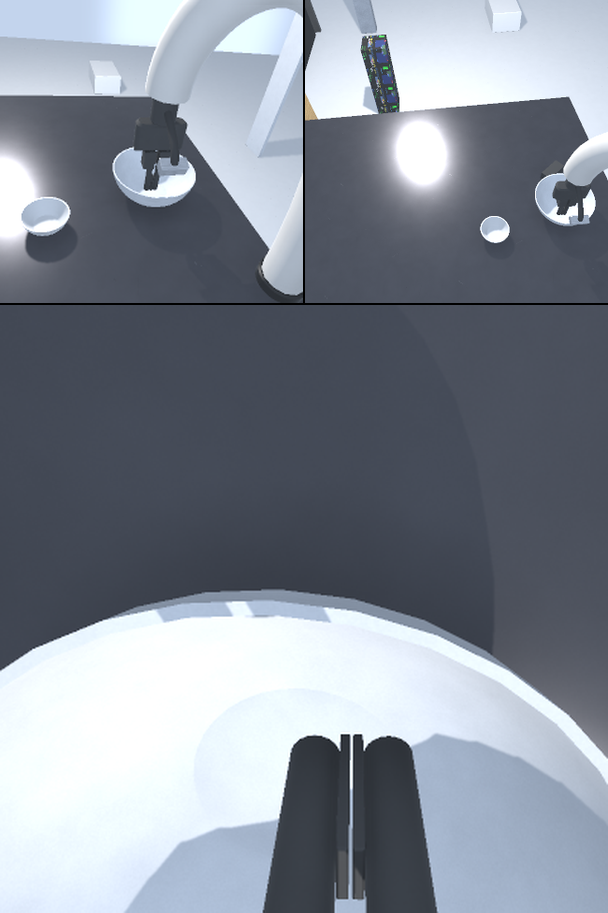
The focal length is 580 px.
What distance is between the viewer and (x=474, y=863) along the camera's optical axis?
197 mm

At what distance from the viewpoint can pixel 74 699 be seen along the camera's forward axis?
0.168 meters

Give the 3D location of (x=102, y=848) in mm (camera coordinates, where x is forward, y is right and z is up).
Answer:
(204, -68, -82)

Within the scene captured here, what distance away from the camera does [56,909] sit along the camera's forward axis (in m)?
0.193

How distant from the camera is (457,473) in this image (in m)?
0.167

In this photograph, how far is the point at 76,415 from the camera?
0.565 ft

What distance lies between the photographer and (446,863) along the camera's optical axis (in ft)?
0.669

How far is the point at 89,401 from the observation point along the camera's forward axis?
0.170 meters

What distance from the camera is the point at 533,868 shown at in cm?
17.7

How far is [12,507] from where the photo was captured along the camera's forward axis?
0.604ft

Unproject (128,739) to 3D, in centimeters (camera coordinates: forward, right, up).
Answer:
(19.6, -5.7, -4.3)
